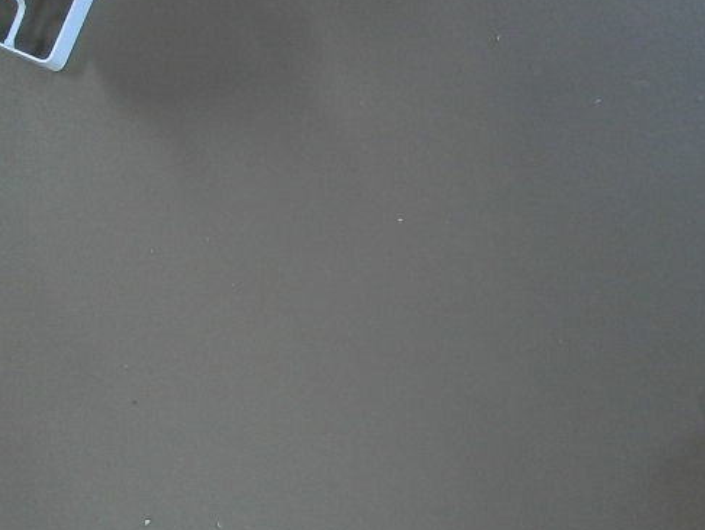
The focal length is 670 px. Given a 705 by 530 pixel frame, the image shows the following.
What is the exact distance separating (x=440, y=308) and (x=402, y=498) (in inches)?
3.89

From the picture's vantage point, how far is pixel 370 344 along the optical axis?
0.347 m

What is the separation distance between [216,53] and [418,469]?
0.792 ft

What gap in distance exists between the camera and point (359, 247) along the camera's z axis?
0.350 metres

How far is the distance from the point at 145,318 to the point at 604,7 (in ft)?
0.942

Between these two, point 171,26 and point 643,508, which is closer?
point 643,508

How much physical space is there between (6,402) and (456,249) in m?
0.251

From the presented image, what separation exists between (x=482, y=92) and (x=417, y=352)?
0.453 ft

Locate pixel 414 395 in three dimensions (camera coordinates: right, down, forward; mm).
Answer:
(32, 67, 345)

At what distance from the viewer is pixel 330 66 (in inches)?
13.99

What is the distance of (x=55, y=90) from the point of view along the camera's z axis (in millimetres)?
363

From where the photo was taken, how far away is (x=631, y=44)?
0.347 m

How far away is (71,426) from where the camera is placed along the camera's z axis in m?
0.354

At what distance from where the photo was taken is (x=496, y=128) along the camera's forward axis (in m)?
0.349

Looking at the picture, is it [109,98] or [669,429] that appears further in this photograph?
[109,98]

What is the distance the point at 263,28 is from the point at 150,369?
0.621 ft

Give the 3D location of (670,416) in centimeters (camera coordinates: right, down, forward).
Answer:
(16.0, 7.6, 33.8)

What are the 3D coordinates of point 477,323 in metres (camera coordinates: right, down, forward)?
(0.064, 0.030, 0.345)

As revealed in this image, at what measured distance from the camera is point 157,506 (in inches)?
13.76

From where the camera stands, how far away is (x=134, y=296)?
35.5 centimetres
